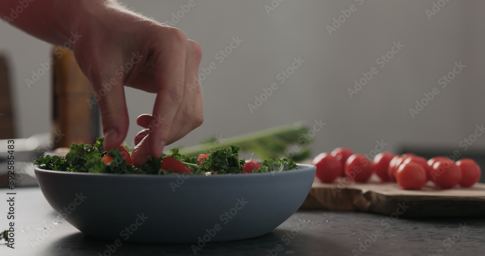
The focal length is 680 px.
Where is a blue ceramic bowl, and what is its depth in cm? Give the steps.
Location: (177, 204)
Edge pixels: (49, 202), (303, 200)
Size in pixels = √((303 - 49)² + (202 - 200)²) = 254 px
Physical size ≈ 18.9 cm
Depth = focal length · physical size / size in pixels = 680 · 18.9 / 254 = 50.6 cm
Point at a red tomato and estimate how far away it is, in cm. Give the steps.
Location: (174, 165)
Edge pixels: (161, 161), (191, 171)
Size in pixels = √((191 - 161)² + (171 - 161)²) = 32 px
Physical size ≈ 2.6 cm
Depth = focal length · physical size / size in pixels = 680 · 2.6 / 32 = 55.2 cm
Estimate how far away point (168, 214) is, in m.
0.495
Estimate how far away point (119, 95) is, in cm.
54.9
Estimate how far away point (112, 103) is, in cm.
54.7
